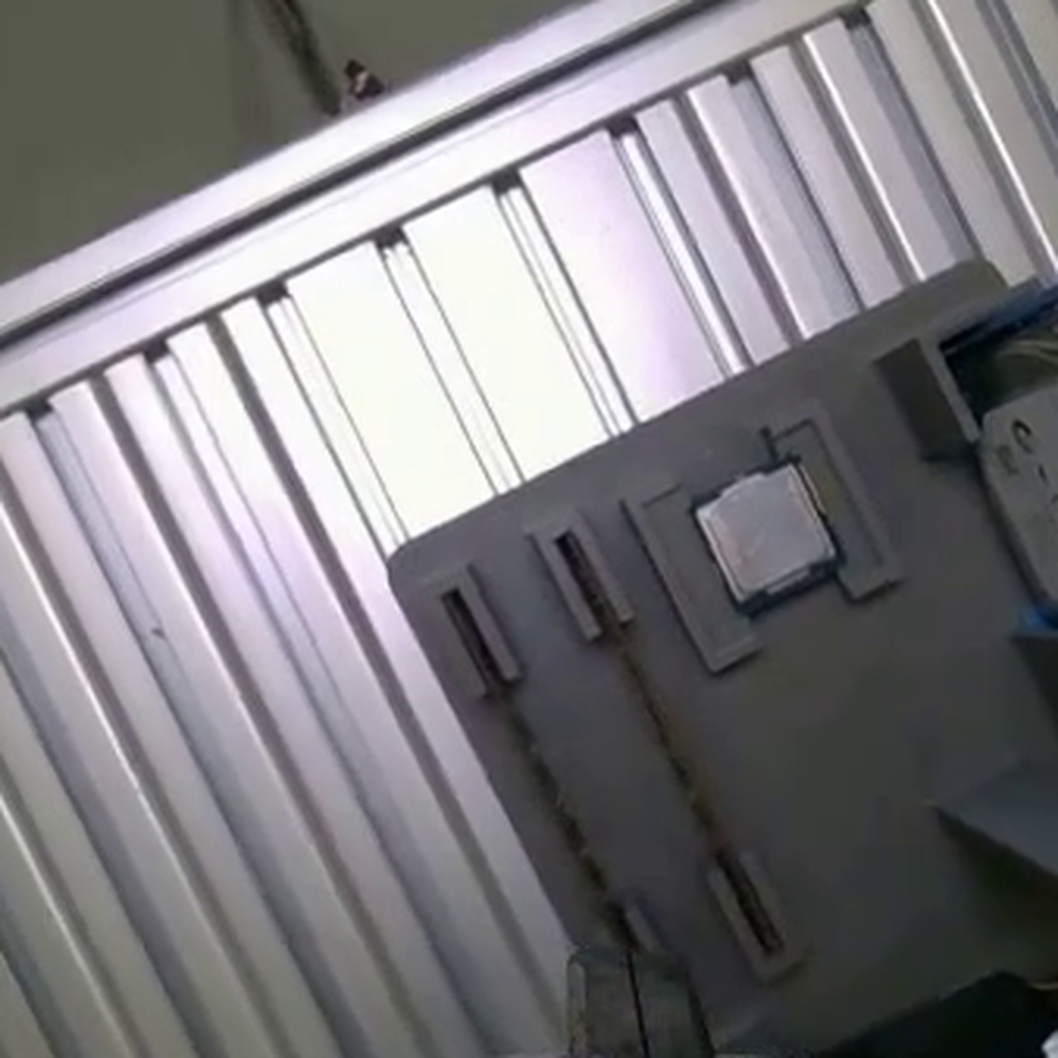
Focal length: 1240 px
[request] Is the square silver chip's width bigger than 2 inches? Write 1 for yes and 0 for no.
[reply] 0
